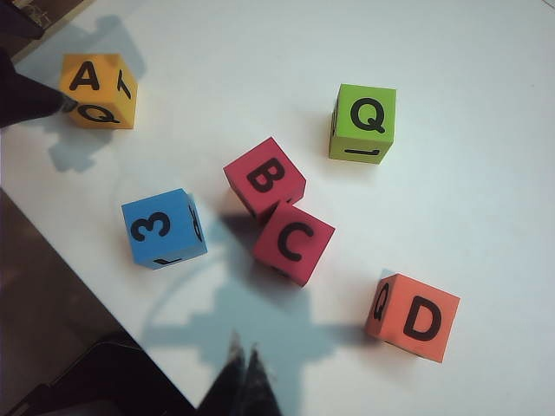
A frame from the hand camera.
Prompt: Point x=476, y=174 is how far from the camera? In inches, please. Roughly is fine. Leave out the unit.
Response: 15

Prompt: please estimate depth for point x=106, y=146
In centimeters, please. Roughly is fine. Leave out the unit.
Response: 39

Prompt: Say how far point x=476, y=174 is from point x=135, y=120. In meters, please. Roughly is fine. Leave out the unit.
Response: 0.34

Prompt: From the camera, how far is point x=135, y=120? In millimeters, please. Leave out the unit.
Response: 395

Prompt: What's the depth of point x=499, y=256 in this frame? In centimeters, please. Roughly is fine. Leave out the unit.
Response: 36

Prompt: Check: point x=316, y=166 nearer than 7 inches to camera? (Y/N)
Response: N

